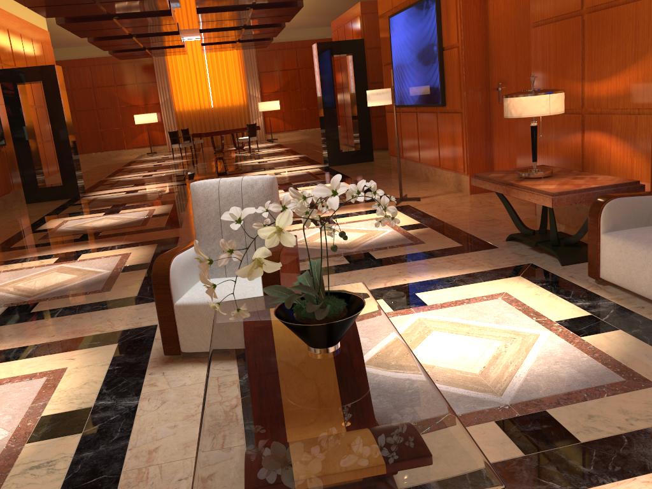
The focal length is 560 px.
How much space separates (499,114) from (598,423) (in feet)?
17.0

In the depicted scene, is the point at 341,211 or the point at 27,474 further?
the point at 341,211

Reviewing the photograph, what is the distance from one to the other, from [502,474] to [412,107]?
729 cm

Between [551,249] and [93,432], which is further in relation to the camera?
[551,249]

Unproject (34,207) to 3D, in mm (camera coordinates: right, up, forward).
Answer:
(-5291, 266, 10225)

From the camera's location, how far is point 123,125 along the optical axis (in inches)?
854

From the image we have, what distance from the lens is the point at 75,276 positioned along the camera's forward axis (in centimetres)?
530

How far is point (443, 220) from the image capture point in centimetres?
601

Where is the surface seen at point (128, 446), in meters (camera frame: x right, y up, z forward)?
(-0.86, -0.98, 2.46)

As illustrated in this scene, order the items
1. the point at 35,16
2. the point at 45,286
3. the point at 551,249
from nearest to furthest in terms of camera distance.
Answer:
the point at 551,249, the point at 45,286, the point at 35,16

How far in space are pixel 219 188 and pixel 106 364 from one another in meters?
1.23

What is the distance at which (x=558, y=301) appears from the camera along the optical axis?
3.55 meters

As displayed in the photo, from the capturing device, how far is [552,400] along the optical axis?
2470 millimetres

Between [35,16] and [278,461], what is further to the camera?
[35,16]

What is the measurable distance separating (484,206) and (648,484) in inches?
187

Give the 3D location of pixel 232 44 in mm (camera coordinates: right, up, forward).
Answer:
(-2877, 5424, 17286)

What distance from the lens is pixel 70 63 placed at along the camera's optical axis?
825 inches

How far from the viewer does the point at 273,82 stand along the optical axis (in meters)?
22.5

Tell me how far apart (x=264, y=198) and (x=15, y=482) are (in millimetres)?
1877

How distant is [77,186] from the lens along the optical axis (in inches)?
428

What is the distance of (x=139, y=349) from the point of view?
3.46m

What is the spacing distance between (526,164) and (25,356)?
17.4ft

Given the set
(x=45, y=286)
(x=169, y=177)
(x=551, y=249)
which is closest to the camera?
(x=551, y=249)
